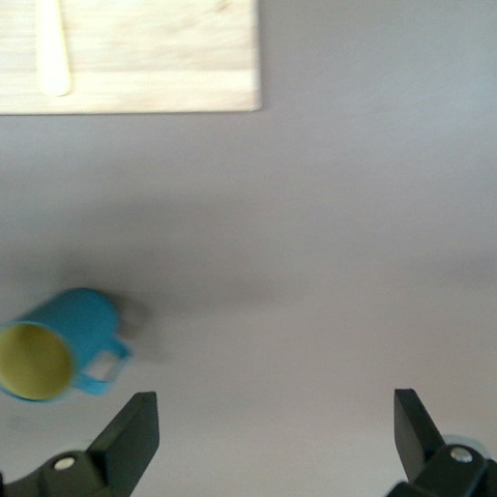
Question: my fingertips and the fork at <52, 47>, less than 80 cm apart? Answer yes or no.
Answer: Yes

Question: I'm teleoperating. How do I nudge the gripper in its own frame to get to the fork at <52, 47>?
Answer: Left 21.5 cm, up 22.0 cm, forward 22.6 cm

